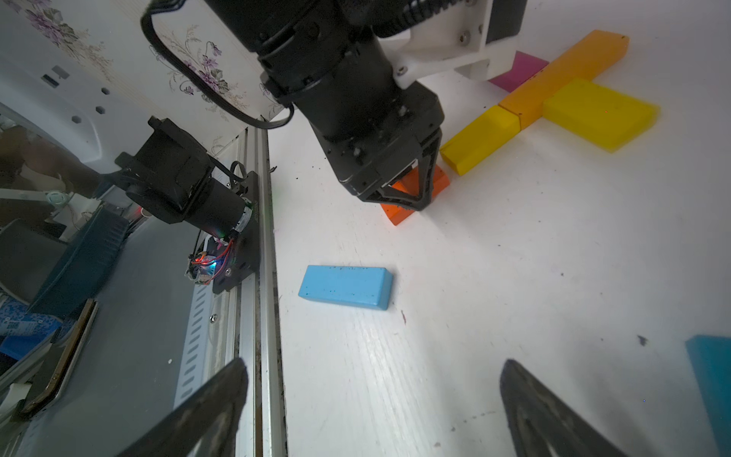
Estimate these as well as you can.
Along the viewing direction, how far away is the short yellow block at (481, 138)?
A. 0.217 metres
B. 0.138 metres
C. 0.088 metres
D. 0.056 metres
A

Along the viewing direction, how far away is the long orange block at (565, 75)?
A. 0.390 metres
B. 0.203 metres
B

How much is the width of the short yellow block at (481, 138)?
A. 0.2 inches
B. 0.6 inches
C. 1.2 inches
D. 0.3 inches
C

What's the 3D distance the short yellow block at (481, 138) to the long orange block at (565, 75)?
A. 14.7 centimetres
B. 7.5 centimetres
B

